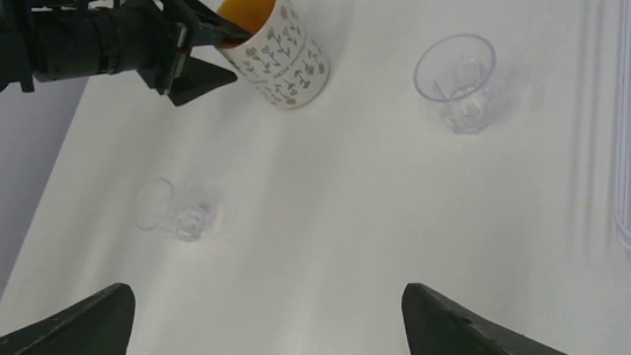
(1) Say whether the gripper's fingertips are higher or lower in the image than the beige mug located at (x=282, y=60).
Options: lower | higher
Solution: lower
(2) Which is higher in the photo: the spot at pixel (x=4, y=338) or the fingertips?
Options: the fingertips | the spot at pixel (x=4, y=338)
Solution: the fingertips
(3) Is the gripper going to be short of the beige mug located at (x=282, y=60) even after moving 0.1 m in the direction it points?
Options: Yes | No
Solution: Yes
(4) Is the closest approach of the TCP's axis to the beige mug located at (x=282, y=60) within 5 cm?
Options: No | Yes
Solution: No
